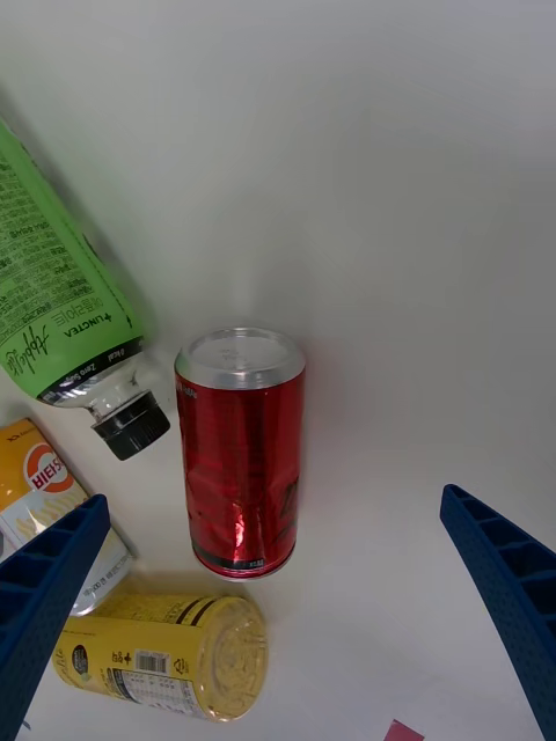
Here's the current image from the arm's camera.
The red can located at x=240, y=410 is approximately 47 millimeters in width.
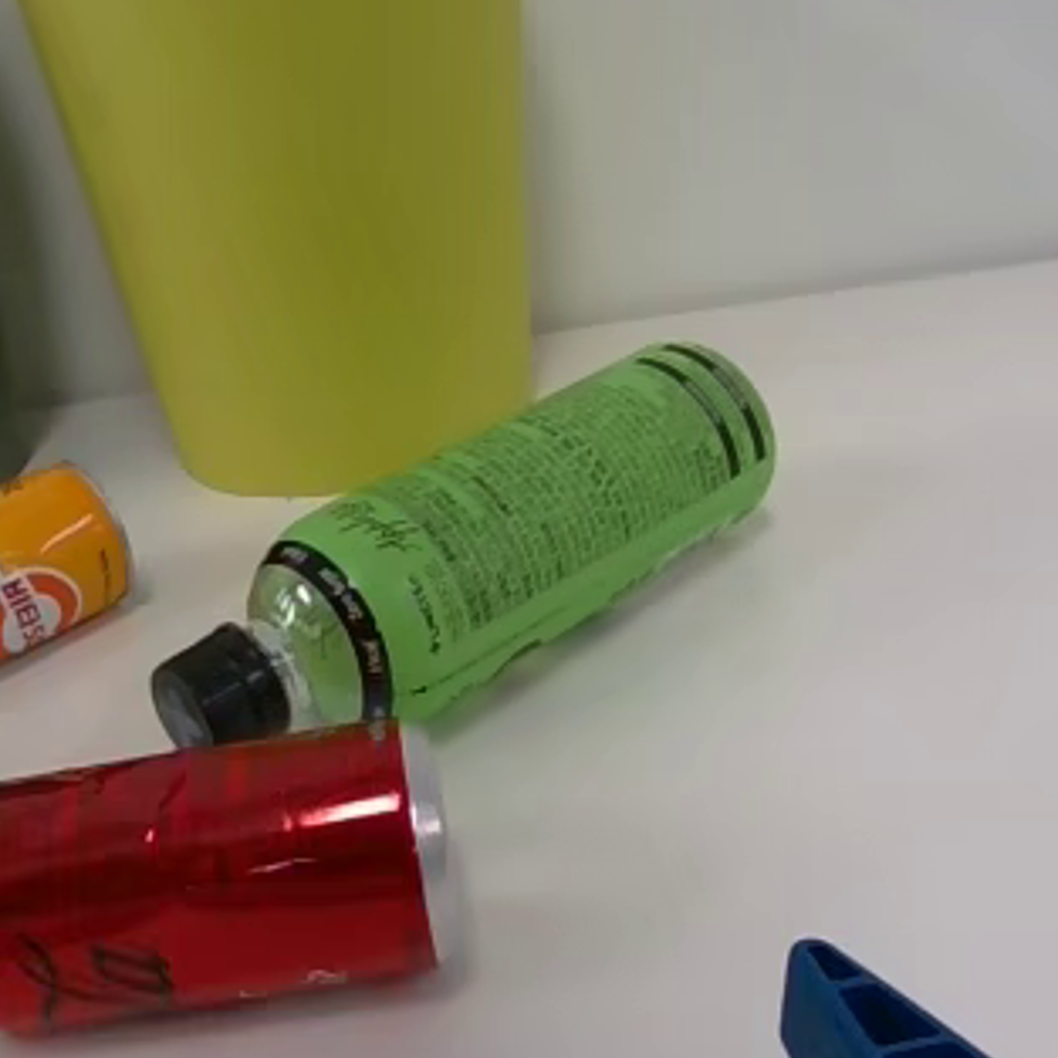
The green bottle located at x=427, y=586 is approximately 56 millimeters in width.
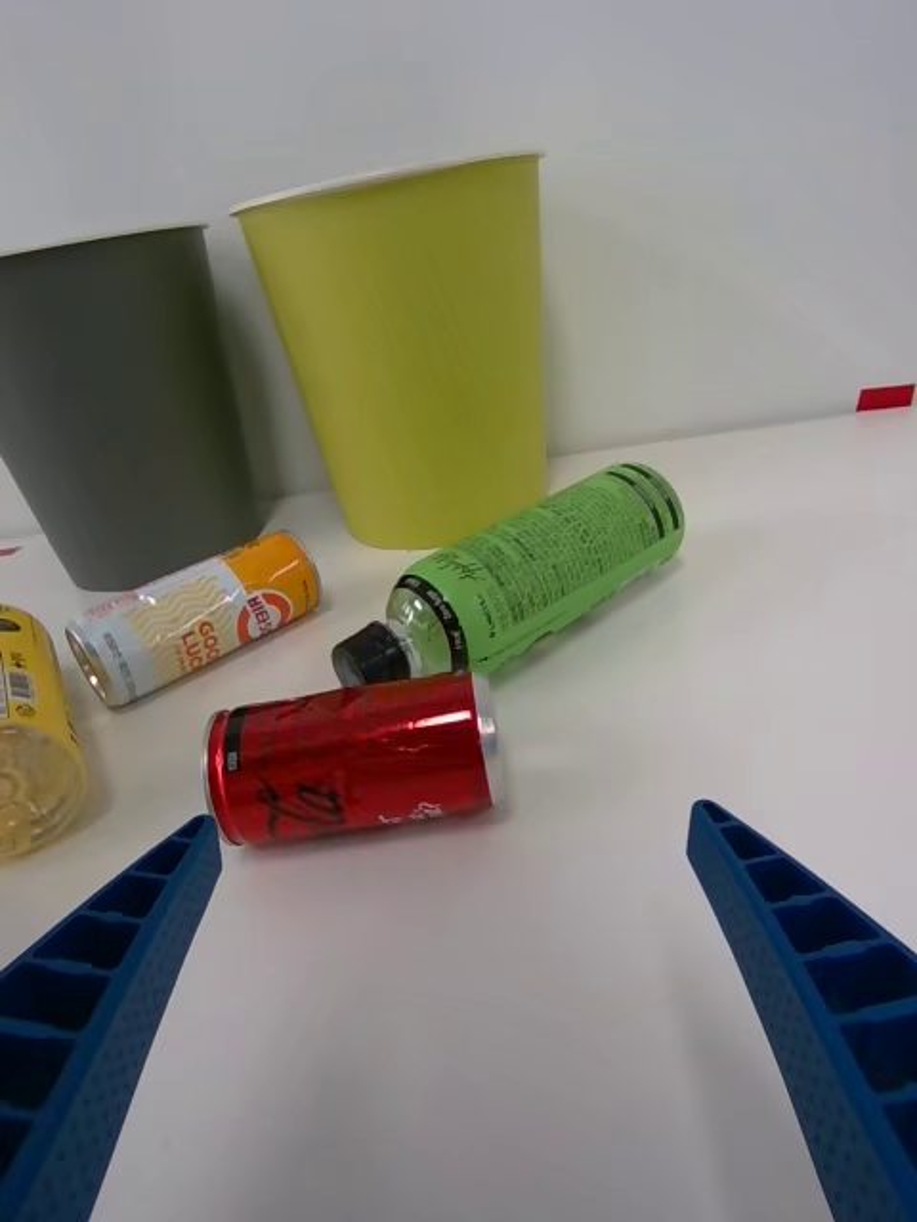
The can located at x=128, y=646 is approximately 52 millimeters in width.
